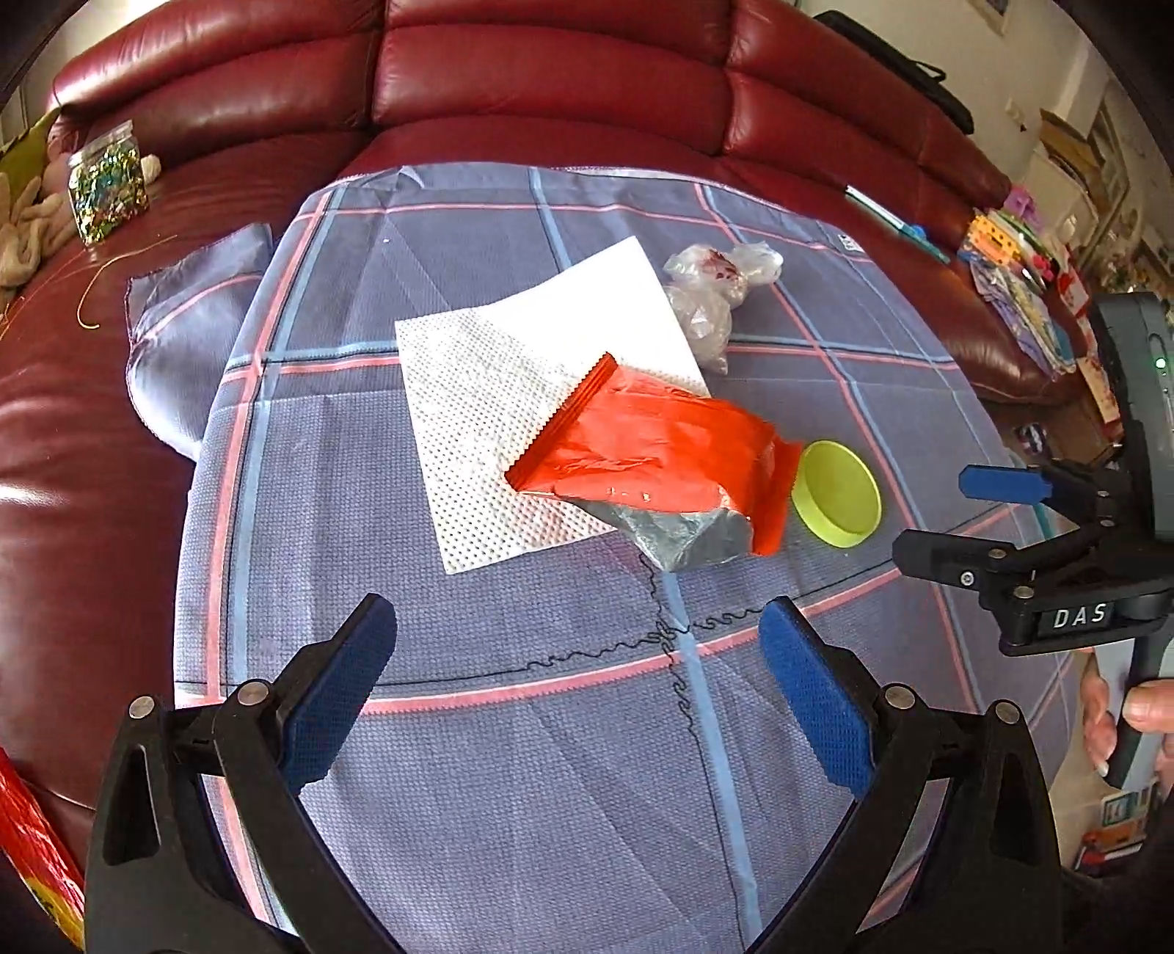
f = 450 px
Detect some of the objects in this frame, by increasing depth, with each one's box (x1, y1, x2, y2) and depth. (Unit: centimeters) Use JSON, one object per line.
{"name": "red plastic package", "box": [506, 354, 801, 570], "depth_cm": 14.8}
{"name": "yellow-green plastic lid", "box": [792, 440, 882, 548], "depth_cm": 19.4}
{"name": "white paper towel", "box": [396, 238, 708, 574], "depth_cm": 19.6}
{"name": "crumpled clear plastic bag", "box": [664, 242, 783, 374], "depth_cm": 23.0}

